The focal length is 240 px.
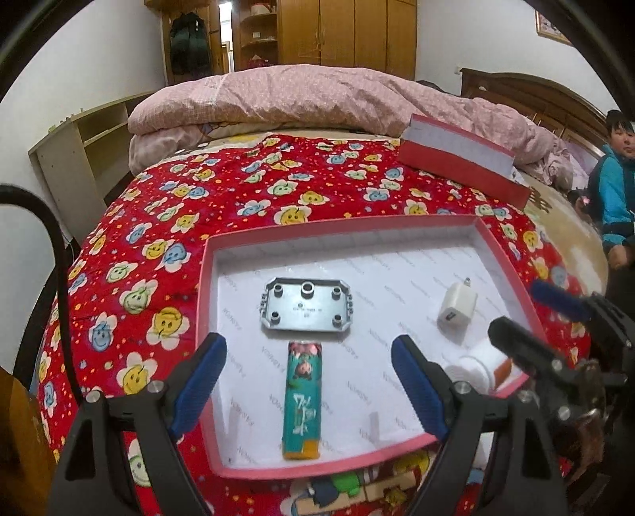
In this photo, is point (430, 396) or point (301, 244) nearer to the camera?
point (430, 396)

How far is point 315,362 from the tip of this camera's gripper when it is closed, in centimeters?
3.4

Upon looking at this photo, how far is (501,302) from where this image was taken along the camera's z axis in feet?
0.639

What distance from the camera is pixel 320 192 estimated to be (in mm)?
298

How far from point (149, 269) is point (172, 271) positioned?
0.036 metres

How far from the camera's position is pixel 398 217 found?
20.8cm

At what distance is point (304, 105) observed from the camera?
0.554m

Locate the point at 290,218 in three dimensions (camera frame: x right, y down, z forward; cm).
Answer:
(-1.8, -5.6, 25.0)

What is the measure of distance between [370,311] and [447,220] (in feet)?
0.437

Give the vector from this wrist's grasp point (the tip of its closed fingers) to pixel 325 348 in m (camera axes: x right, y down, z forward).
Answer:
(0.013, 0.020, 0.039)

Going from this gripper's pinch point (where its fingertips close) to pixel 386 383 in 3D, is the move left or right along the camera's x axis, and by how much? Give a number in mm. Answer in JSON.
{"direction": "right", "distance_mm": 56}

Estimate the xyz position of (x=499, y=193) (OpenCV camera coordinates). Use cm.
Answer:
(34.8, -14.3, 32.5)

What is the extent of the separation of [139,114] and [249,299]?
29.27 inches

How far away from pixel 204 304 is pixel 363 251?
0.144m

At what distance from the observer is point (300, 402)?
0.447 feet

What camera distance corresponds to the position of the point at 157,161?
0.567m

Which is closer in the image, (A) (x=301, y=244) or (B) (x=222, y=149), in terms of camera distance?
(A) (x=301, y=244)

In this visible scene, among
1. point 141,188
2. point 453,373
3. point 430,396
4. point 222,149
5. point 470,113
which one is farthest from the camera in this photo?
point 470,113

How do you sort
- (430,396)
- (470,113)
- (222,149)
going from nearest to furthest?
1. (430,396)
2. (222,149)
3. (470,113)

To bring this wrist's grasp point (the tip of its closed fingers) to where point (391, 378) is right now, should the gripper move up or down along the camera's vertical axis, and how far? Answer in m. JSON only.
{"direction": "down", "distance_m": 0.042}

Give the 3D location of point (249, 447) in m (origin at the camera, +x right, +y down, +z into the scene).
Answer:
(-0.038, 0.115, 0.125)

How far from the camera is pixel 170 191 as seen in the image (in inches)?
13.20

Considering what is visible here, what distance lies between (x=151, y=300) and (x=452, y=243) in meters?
0.307

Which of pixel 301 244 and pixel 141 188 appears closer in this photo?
pixel 301 244

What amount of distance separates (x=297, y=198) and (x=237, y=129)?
18.26 inches

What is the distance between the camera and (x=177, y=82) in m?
1.998
